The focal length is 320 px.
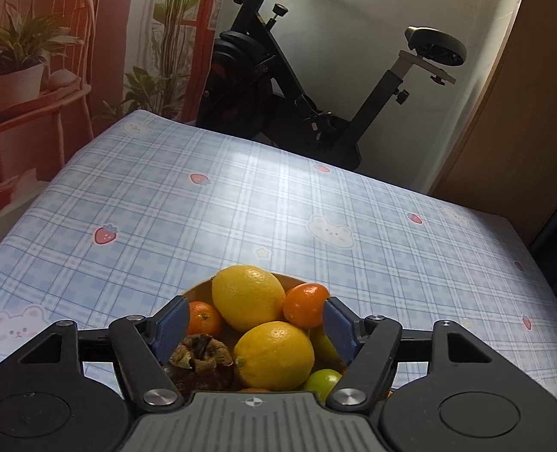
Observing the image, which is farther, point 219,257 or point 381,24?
point 381,24

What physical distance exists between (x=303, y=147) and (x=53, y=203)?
981 millimetres

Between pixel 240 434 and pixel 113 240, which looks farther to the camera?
pixel 113 240

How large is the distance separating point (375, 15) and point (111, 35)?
99.1cm

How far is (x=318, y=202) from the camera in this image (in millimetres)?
466

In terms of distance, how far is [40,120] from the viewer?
59.7 centimetres

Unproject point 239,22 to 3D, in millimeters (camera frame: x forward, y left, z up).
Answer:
(1040, 133, 772)

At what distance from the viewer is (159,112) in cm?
98.0

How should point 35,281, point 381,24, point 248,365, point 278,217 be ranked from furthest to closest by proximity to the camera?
point 381,24 → point 278,217 → point 35,281 → point 248,365

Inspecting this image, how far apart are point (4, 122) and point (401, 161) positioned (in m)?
1.458

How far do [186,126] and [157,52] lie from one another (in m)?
0.494

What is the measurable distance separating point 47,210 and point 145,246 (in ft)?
0.445

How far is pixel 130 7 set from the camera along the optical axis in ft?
2.118

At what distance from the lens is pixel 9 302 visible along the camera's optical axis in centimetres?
21.3

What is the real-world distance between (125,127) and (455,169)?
718 millimetres

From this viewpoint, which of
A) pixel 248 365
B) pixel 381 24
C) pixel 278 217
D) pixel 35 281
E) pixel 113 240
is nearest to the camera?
pixel 248 365

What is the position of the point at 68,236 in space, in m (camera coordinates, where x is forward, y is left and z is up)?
(0.291, 0.224, -0.012)

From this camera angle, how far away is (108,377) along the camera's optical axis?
0.668 feet

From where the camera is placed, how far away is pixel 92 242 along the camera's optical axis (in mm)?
296

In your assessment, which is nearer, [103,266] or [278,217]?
[103,266]

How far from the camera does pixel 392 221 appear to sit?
19.17 inches

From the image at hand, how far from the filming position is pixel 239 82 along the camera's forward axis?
3.760 feet

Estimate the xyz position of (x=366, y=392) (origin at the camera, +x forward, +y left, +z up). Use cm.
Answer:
(6.3, -2.0, -3.7)
